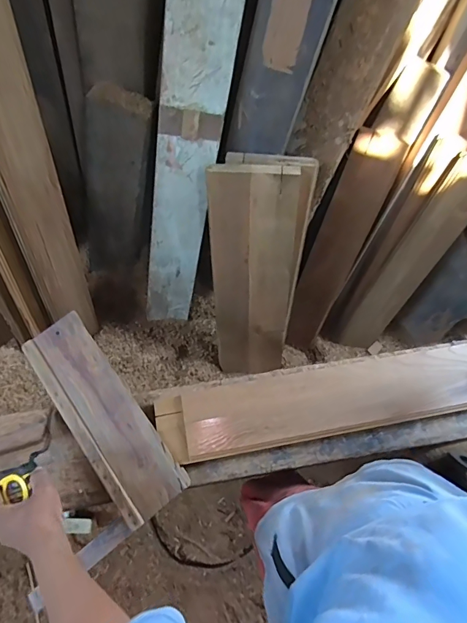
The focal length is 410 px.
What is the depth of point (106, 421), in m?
0.724
